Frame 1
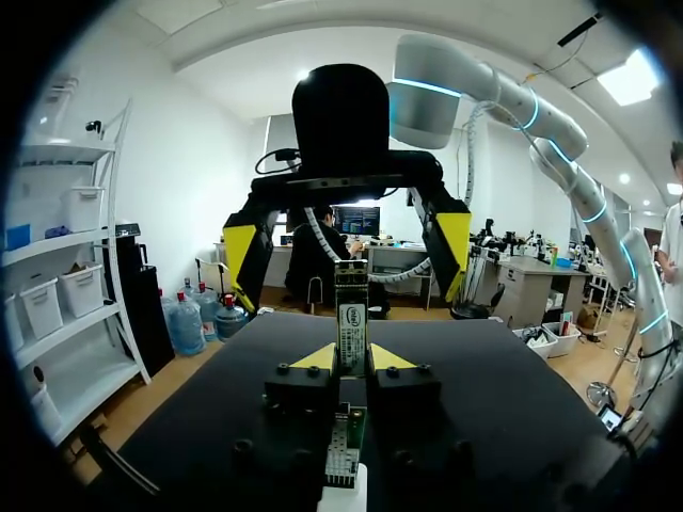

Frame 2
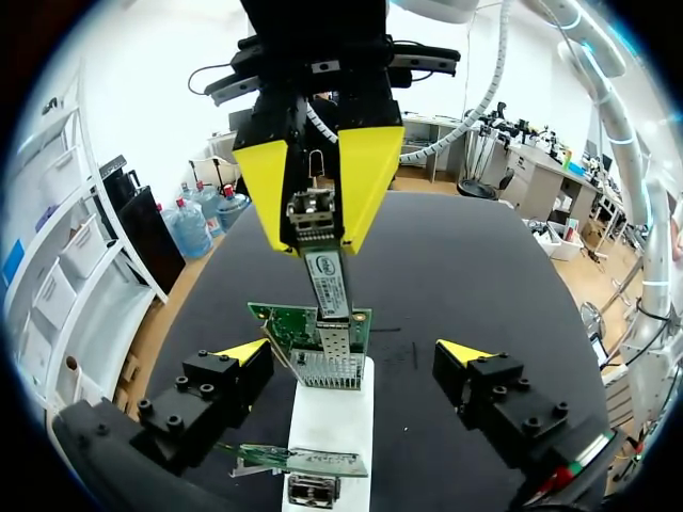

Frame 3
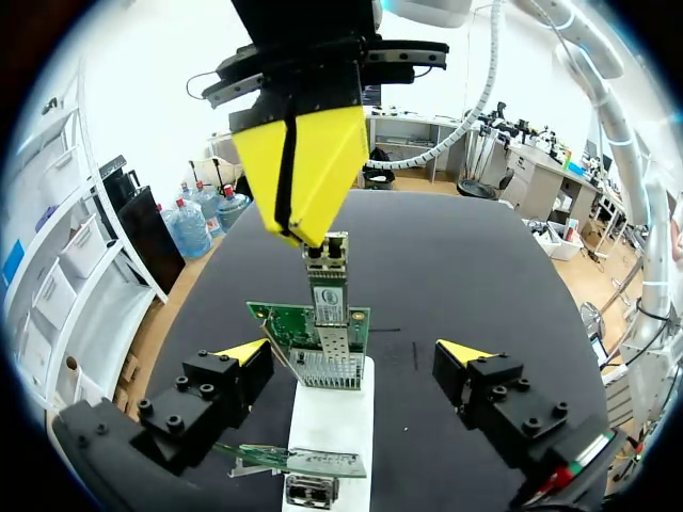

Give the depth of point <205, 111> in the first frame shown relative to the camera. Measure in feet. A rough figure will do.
6 feet
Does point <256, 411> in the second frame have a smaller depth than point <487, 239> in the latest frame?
Yep
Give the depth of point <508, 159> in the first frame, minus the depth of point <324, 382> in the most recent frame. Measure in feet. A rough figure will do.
7 feet
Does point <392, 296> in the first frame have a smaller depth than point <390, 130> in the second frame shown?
Nope
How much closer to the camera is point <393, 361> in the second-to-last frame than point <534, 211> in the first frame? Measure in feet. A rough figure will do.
7 feet
